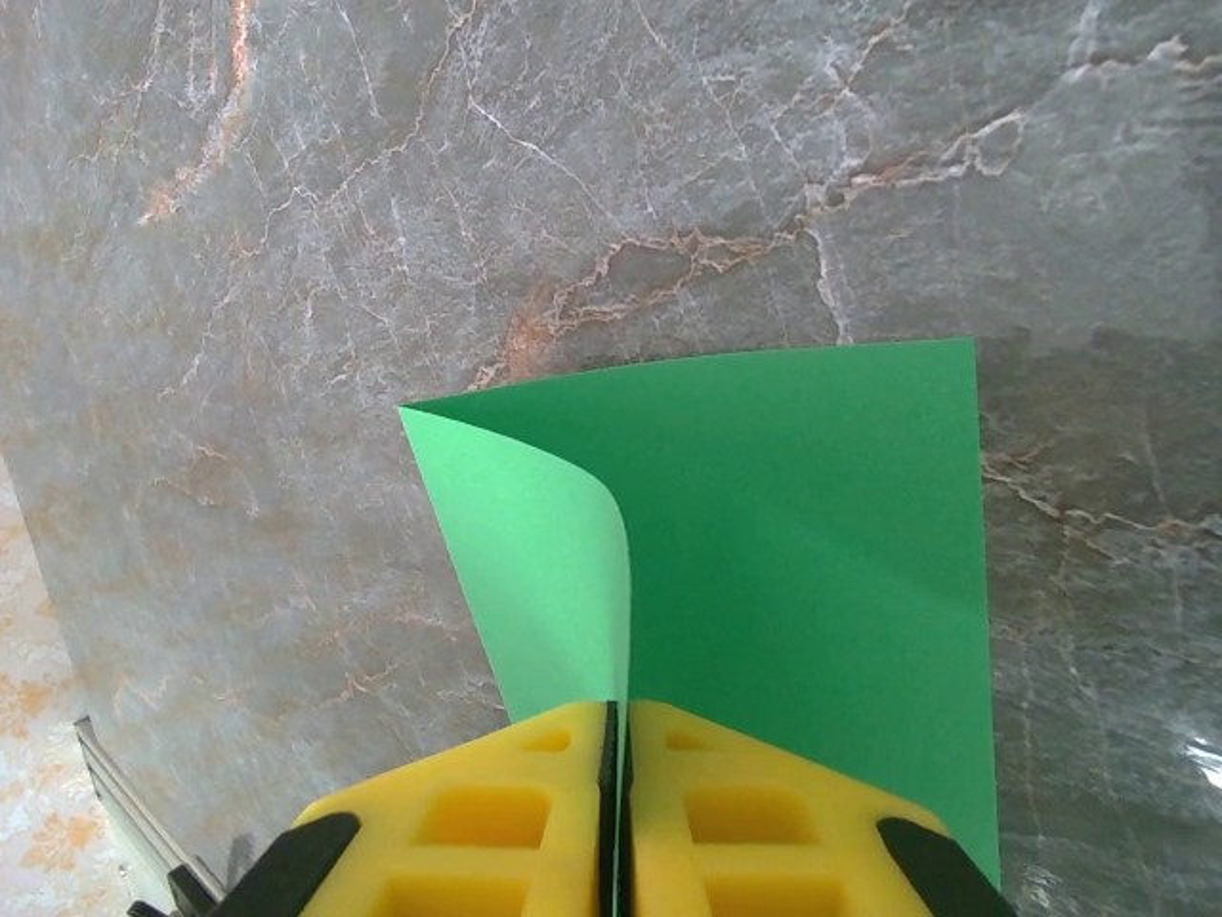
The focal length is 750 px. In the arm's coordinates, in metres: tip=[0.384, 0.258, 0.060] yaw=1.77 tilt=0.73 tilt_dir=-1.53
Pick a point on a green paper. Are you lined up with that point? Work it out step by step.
Green paper: pixel (795, 488)
Where the gripper would land if it went straight down: (762, 621)
Offset right in the picture ~ 0.003 m
Offset up in the picture ~ 0.023 m
Picture right, in the arm's axes = (cos(yaw), sin(yaw)) = (cos(1.77), sin(1.77)) = (-0.198, 0.980)
Picture up, in the arm's axes = (-sin(yaw), cos(yaw)) = (-0.980, -0.198)
Move = offset right * picture right + offset up * picture up = 0.003 * (-0.198, 0.980) + 0.023 * (-0.980, -0.198) = (-0.023, -0.002) m
Goal = tip + move = (0.384, 0.258) + (-0.023, -0.002) = (0.361, 0.256) m
Length of the move = sqrt((-0.023)**2 + (-0.002)**2) = 0.023 m
Lined up (within 0.02 m)? 0.023 >= 0.02, so no
